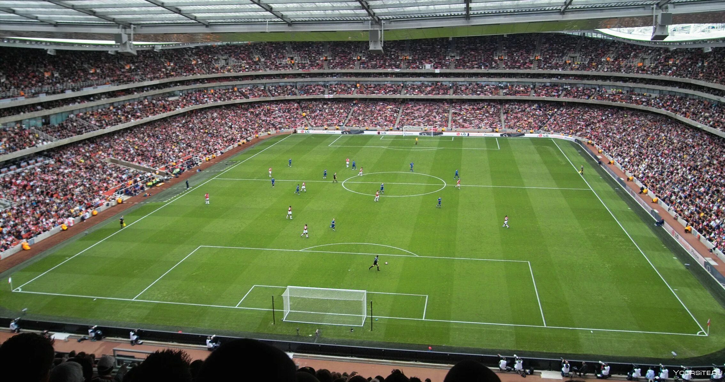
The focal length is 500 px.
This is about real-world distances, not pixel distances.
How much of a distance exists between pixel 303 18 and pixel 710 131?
132ft

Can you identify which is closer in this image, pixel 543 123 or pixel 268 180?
pixel 268 180

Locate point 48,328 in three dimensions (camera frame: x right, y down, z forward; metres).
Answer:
(-15.47, 6.78, 24.69)

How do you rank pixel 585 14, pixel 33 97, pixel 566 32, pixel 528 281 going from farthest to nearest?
pixel 566 32 → pixel 33 97 → pixel 585 14 → pixel 528 281

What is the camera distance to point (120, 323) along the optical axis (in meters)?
26.1

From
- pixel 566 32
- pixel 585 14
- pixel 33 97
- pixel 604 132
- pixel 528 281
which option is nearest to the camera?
pixel 528 281

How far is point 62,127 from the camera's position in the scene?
51.9 metres

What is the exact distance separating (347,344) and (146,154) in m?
41.7

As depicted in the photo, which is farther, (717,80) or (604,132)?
(604,132)

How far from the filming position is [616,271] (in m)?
30.6

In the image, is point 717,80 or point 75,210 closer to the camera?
point 75,210

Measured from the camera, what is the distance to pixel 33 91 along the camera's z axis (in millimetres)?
50312

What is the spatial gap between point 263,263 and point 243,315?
6.20 m

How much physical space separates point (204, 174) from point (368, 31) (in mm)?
26387

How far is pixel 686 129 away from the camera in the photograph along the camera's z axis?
179 feet

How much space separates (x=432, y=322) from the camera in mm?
25656

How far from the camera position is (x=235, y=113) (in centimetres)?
7675

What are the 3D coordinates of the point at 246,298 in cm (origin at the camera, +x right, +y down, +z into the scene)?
(-657, 611, 2839)

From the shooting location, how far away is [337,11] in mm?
35094

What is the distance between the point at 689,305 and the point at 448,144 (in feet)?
140

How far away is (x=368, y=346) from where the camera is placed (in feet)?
78.1

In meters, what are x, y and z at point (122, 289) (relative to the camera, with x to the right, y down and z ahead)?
(-14.28, 5.86, 29.80)

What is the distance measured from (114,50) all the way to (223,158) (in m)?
20.9
